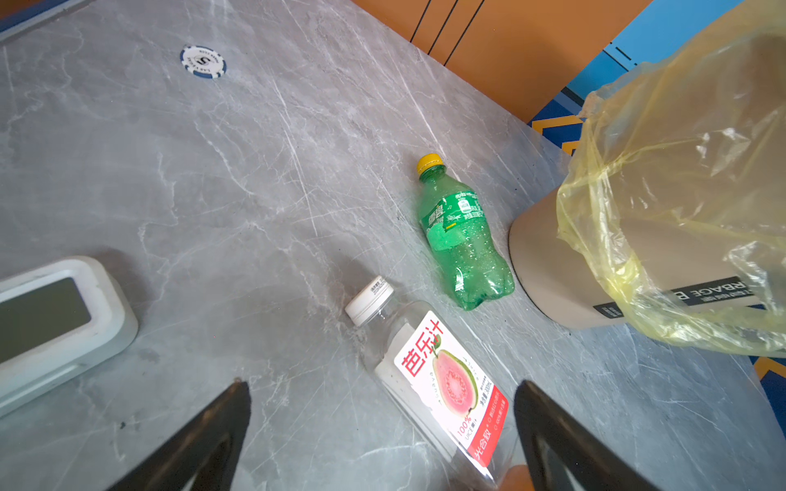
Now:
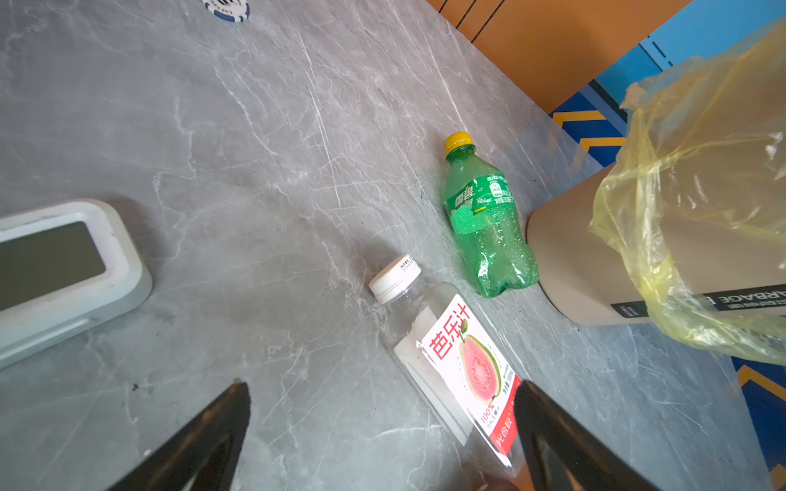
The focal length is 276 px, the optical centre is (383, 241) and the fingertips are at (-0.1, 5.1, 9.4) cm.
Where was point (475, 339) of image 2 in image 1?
[448, 353]
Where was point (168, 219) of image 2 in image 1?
[152, 265]
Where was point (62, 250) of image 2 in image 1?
[51, 306]
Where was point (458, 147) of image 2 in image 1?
[428, 168]
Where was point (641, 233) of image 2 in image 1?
[599, 236]
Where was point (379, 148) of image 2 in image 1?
[354, 176]
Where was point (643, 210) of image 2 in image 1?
[598, 214]
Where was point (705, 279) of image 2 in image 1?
[671, 275]
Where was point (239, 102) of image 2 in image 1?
[217, 150]
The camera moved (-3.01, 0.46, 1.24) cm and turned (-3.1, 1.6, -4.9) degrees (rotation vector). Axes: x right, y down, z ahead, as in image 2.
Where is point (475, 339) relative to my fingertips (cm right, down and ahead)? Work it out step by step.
Match in image 1: (448, 353)
Lens distortion: small
Corrected for the turn = (448, 353) rotated by (3.1, -1.6, 4.9) degrees = (430, 340)
Shift in x = 430 - 475 = -45 px
Pixels from centre = 430 - 383 = 47 px
Depth = (focal length * move right - pixels from centre * move ahead) / shift = (276 * (-3.01) - 47 * 1.24) / (-45) = (-830.76 - 58.28) / (-45) = -889.04 / (-45) = 19.8 cm
Right of the camera: about 6.6 cm
Down from the camera: about 6.6 cm
From the fingertips = (right, down, depth) - fingertips = (6.6, 6.6, 19.8) - (-0.1, 5.1, 9.4) = (6.7, 1.5, 10.4) cm
Between the fingers? no
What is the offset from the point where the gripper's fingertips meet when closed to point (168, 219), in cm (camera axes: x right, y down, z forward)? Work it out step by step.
Match in image 1: (152, 265)
Lens distortion: small
Corrected for the turn = (152, 265) rotated by (3.1, -1.6, 4.9) degrees = (138, 230)
Shift in x = 138 - 168 = -30 px
Pixels from centre = 138 - 383 = -245 px
Depth = (focal length * move right - pixels from centre * move ahead) / shift = (276 * (-3.01) - (-245) * 1.24) / (-30) = (-830.76 - (-303.8)) / (-30) = -526.96 / (-30) = 17.6 cm
Right of the camera = (x - centre x) * depth / focal length = (168 - 383) * 17.6 / 276 = -13.7 cm
Down from the camera = (y - centre y) * depth / focal length = (219 - 241) * 17.6 / 276 = -1.4 cm
From the fingertips = (right, down, depth) - fingertips = (-13.7, -1.4, 17.6) - (-0.1, 5.1, 9.4) = (-13.6, -6.5, 8.2) cm
Between the fingers? no
